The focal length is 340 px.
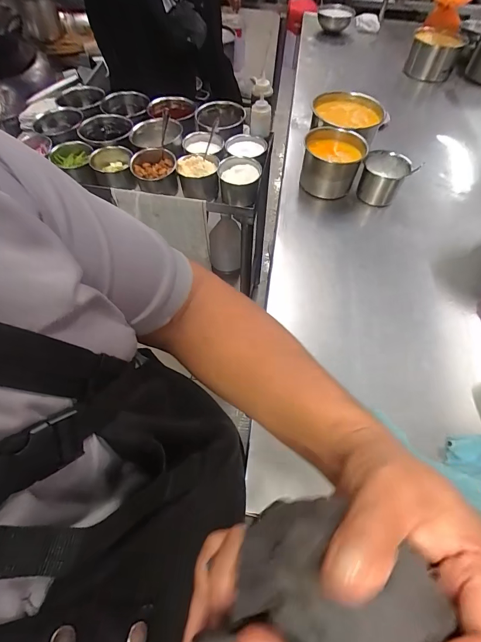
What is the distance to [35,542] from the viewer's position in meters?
0.15

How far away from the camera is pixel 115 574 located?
203 millimetres

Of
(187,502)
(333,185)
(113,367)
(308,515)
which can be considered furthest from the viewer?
(333,185)

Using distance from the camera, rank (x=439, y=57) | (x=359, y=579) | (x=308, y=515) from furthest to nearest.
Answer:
(x=439, y=57) → (x=308, y=515) → (x=359, y=579)

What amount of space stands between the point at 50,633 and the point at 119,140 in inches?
42.95

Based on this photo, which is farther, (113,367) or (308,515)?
(113,367)

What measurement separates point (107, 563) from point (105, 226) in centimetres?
22.1

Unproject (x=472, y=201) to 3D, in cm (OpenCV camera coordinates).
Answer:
(65.6, -33.8, 95.4)

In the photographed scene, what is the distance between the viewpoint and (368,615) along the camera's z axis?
13.0cm

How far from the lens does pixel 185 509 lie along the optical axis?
260 millimetres

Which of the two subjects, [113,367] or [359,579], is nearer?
[359,579]

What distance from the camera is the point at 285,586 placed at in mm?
139

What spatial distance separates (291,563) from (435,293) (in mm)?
702

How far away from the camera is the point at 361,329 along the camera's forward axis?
68.8 centimetres

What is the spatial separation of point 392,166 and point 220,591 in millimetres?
952

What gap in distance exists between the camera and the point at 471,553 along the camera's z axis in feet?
0.49

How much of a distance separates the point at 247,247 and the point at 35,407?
3.137 ft

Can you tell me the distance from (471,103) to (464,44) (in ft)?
0.72

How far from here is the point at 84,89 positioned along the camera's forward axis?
1.17 m

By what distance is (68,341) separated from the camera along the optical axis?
0.641 feet

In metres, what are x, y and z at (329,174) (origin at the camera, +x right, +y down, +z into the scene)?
(0.226, -0.370, 0.857)

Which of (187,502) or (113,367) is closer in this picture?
(113,367)

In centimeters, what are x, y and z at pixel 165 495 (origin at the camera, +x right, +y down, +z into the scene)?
(-5.3, 12.2, 23.7)
